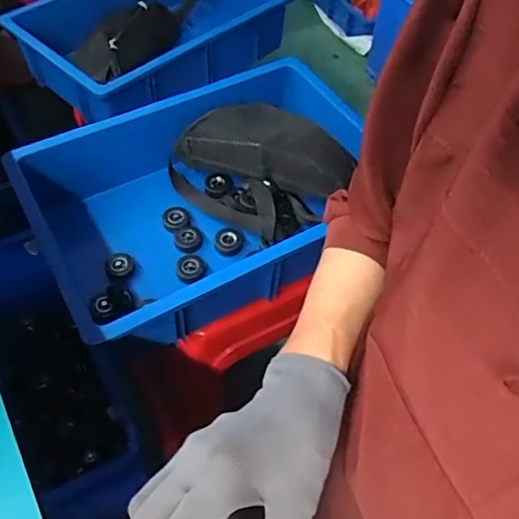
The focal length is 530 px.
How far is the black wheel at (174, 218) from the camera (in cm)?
74.0
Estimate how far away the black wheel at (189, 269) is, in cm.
69.6
